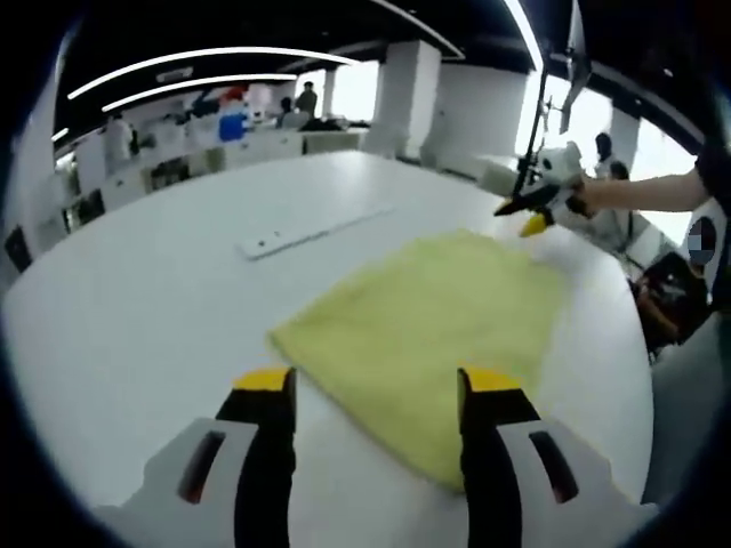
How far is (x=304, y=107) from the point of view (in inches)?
128.89

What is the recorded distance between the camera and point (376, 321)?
0.736 feet

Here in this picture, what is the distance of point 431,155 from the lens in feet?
11.911

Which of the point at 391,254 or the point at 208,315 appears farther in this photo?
the point at 391,254

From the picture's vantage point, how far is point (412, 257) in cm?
32.7

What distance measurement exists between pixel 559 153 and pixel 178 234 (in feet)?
2.171

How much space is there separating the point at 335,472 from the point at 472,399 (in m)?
0.107

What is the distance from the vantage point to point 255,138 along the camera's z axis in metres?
1.752

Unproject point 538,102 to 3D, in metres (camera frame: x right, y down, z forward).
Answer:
(0.636, -0.647, 0.614)

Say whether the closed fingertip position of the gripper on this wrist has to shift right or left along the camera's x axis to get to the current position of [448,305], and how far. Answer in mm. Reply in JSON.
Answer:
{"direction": "right", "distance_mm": 81}

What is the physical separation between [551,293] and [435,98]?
5.275 meters

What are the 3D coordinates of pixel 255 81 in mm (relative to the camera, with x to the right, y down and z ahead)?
(-3158, -4922, 4386)

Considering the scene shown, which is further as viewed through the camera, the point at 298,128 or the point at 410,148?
the point at 410,148

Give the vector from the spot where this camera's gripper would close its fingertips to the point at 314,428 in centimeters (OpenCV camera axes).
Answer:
(-4.0, 6.1, 1.4)

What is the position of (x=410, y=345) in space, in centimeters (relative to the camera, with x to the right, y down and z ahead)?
(3.1, 6.7, 20.3)

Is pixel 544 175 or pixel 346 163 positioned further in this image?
pixel 346 163

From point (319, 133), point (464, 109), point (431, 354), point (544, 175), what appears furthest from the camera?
point (464, 109)

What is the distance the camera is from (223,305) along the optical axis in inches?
8.63

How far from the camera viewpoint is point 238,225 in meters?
0.364

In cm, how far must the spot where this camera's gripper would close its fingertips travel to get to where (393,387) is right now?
6.1

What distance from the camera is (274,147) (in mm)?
1930

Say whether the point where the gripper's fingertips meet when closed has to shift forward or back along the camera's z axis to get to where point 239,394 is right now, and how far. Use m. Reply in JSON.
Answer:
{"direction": "back", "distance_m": 0.048}

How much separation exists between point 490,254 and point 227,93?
23.347ft

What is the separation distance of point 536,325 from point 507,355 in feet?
0.243

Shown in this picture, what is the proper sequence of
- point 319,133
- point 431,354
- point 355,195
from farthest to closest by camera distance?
point 319,133 → point 355,195 → point 431,354

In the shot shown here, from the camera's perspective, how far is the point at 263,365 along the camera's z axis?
6.83 inches

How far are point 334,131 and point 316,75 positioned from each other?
461.0cm
